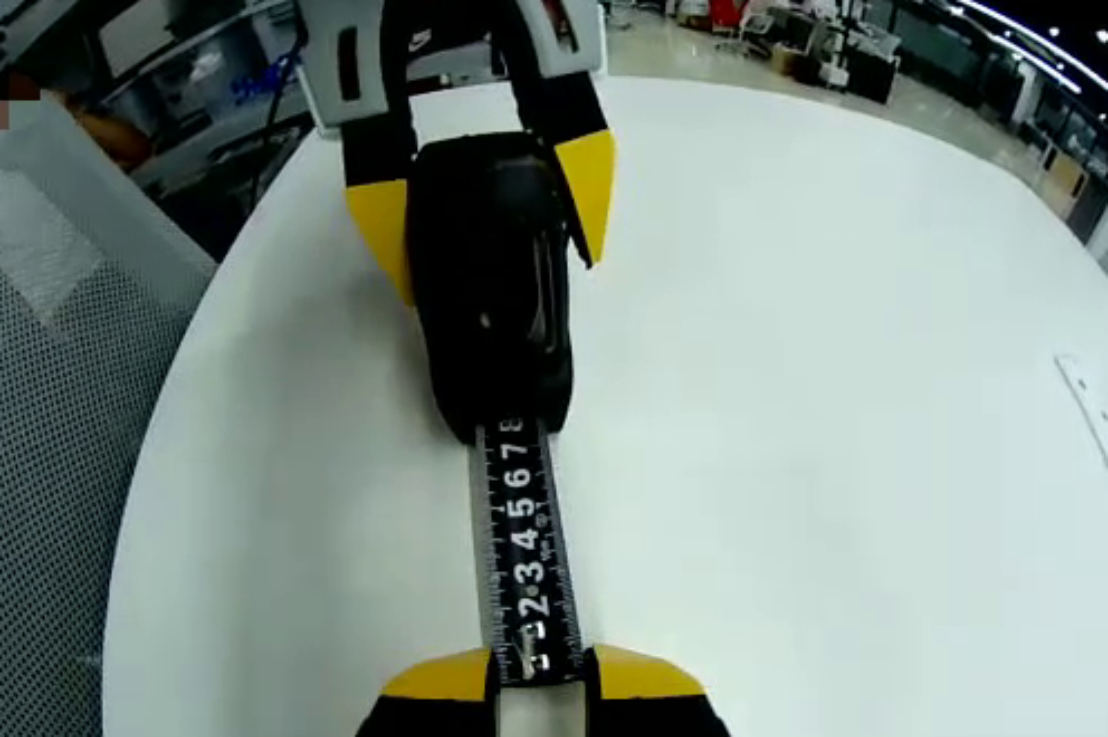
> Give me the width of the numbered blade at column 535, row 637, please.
Approximately 1.0 inches
